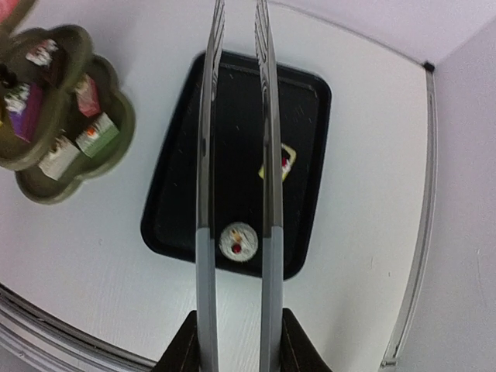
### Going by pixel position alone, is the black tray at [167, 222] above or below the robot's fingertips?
The black tray at [167, 222] appears above the robot's fingertips in the camera image.

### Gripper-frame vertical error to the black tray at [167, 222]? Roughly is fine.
It's 0.13 m down in the gripper's frame.

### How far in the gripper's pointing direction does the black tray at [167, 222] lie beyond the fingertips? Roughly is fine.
0.26 m along the approach axis.

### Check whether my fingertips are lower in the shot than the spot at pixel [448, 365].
No.

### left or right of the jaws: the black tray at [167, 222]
Left, judging by the image.

